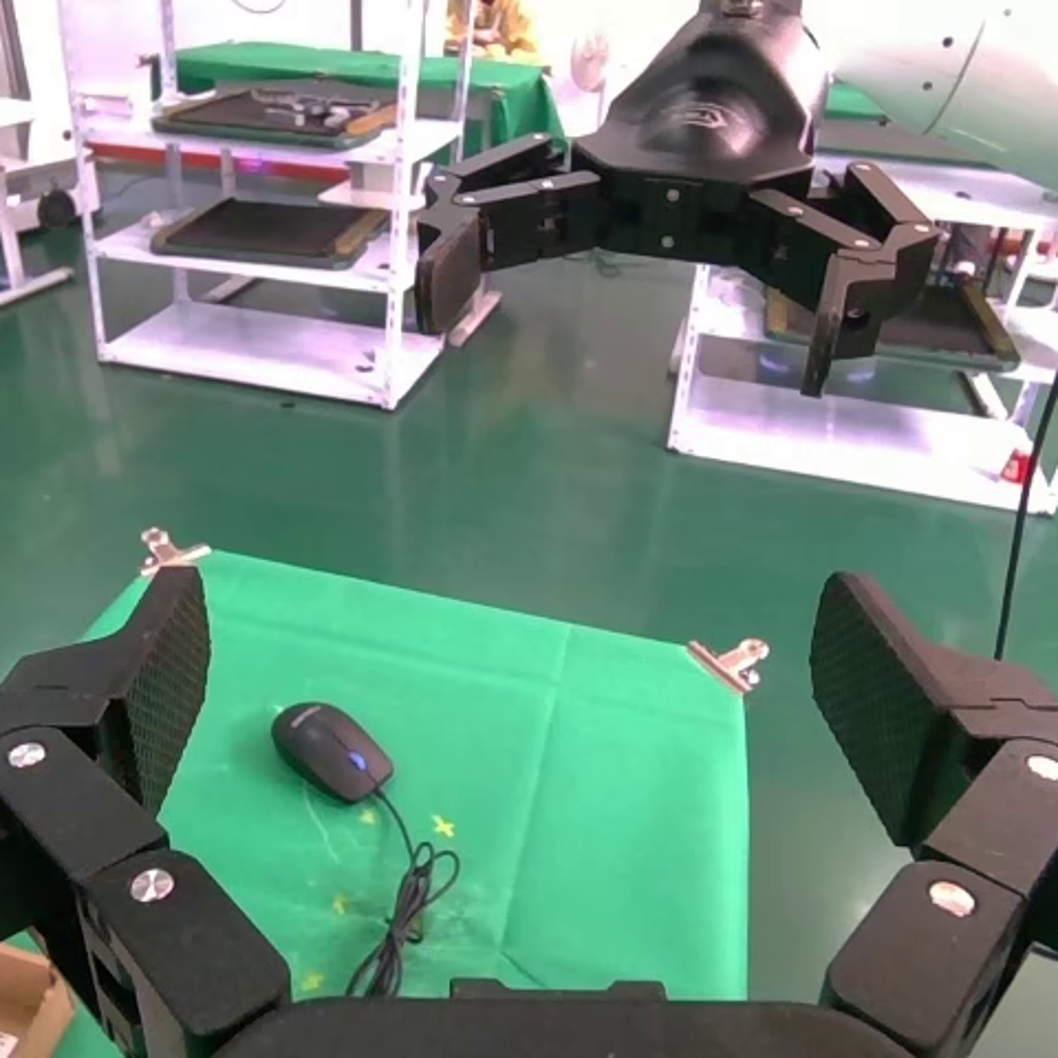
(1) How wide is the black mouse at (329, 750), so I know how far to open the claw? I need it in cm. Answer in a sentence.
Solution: A grasp on the black mouse at (329, 750) requires a jaw opening of about 5.4 cm.
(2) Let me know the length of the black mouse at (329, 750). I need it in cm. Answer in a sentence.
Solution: Based on the photo, the length of the black mouse at (329, 750) is estimated at 9.7 cm.
